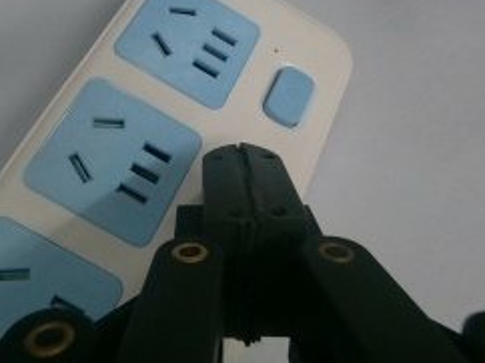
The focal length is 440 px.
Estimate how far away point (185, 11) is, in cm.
12.9
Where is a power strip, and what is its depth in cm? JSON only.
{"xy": [105, 163], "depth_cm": 10.8}
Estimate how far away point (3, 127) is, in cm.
13.5
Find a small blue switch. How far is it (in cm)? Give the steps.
Position in the image: (289, 95)
Endpoints: (272, 88), (308, 106)
Size in pixels = sqrt((308 - 272)^2 + (106 - 88)^2) = 40 px
Actual size ≈ 1.2 cm
Depth = focal length * actual size / size in pixels = 440 * 1.2 / 40 = 13.2 cm
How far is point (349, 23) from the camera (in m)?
0.182
